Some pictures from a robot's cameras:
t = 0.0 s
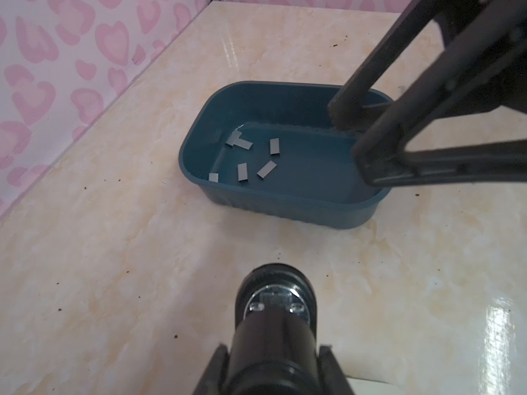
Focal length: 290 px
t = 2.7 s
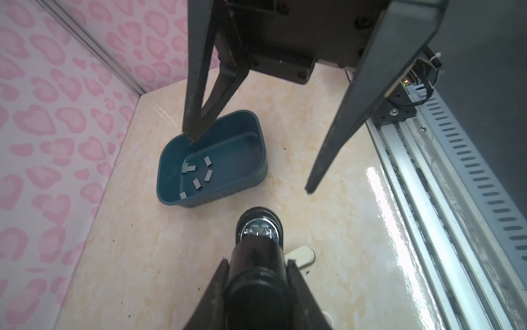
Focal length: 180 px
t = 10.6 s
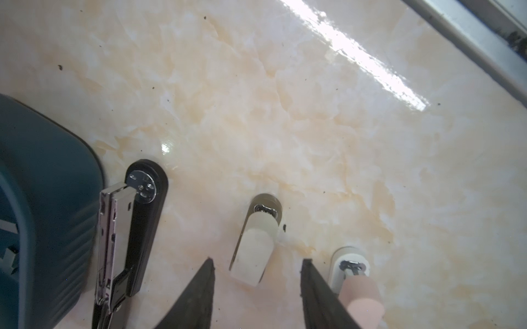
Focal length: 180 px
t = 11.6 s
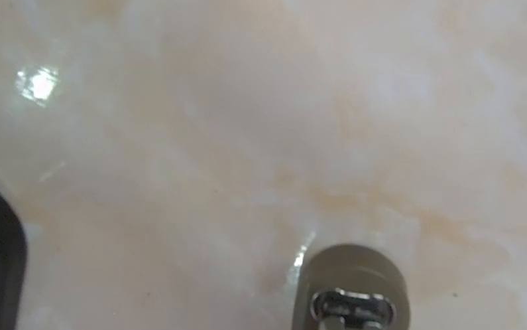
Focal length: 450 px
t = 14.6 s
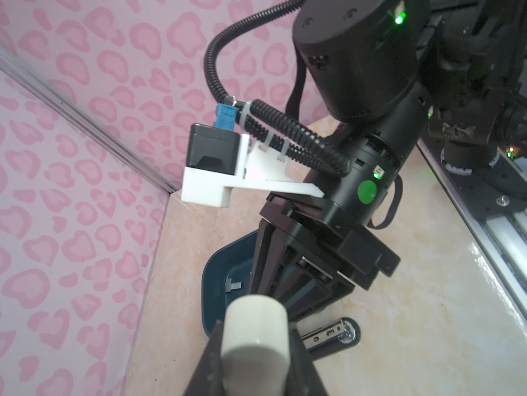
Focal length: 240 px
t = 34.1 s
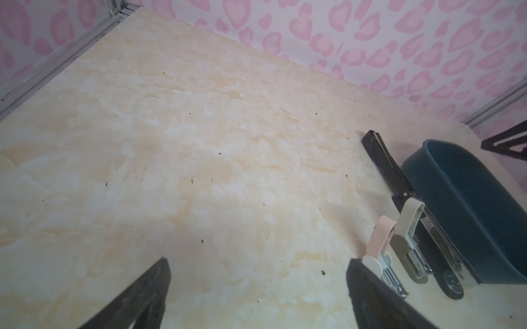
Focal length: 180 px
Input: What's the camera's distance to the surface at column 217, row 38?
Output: roughly 47.8 cm
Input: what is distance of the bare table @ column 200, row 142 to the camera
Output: roughly 28.8 cm
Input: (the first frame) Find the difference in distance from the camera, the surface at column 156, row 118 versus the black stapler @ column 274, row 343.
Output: roughly 42.3 cm
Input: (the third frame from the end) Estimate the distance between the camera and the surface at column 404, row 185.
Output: roughly 9.7 cm
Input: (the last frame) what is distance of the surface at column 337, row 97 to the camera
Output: roughly 49.5 cm
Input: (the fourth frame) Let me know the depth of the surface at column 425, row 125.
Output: roughly 9.1 cm
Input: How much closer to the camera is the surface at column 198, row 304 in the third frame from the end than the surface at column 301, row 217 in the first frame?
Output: 19.5 cm
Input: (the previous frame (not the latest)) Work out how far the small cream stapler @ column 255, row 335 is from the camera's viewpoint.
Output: roughly 6.9 cm
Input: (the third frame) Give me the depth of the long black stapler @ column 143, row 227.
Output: roughly 17.2 cm
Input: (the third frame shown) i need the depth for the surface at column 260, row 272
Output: roughly 13.0 cm
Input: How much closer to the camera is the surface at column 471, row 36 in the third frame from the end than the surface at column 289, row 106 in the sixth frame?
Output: 32.7 cm
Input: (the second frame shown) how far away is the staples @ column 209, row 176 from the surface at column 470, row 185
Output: roughly 45.8 cm
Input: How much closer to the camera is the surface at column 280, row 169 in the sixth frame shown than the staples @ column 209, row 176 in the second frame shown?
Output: 12.6 cm
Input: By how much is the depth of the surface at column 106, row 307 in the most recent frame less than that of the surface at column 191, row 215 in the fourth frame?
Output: 4.5 cm
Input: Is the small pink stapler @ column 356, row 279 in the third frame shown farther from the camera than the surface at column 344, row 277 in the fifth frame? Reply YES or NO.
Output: NO
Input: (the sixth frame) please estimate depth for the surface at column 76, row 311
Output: roughly 15.7 cm
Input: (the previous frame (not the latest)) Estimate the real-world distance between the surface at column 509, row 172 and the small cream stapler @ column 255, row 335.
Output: roughly 46.8 cm
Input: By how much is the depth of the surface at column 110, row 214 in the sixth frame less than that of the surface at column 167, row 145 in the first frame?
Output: 25.4 cm
